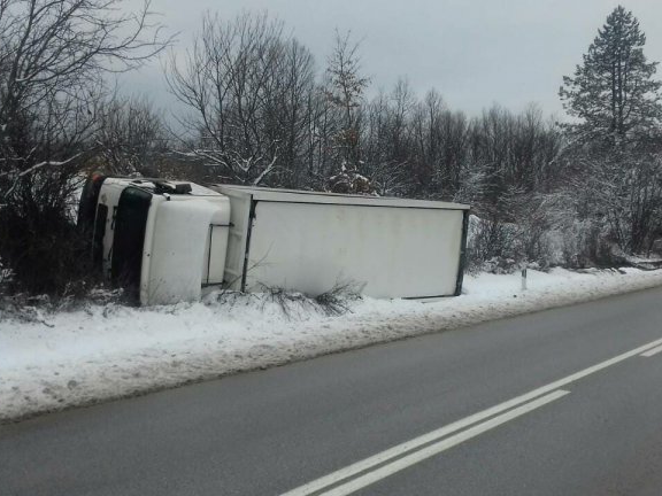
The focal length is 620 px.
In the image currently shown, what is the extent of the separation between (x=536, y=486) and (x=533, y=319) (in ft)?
25.3

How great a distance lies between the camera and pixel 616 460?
4.67 m

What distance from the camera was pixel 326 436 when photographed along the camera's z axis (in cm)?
507

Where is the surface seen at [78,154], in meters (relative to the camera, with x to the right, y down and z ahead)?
(-3.48, -1.29, 8.56)

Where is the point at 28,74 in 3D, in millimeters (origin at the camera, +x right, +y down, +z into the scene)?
(-3674, -2113, 7542)

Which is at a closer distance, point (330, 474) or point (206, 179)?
point (330, 474)

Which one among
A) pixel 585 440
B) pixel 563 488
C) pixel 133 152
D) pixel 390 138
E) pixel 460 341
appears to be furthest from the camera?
pixel 390 138

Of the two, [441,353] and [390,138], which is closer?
[441,353]

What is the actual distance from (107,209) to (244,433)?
6096mm

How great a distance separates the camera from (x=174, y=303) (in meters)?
9.22

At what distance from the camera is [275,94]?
2047 cm

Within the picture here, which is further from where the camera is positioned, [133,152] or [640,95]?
[640,95]

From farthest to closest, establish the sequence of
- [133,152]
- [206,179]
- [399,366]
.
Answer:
[206,179] > [133,152] > [399,366]

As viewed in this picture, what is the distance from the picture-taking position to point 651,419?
222 inches

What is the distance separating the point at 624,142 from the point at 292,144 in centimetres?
2620

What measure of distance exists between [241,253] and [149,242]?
1657 millimetres

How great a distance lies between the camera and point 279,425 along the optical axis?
534 cm

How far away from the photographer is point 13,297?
7894mm

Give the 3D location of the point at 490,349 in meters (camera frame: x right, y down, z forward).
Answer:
(2.24, 1.43, 8.72)

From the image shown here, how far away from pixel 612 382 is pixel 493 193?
138 feet

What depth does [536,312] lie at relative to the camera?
489 inches

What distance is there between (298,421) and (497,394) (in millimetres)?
2257

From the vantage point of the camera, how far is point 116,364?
6.73 meters
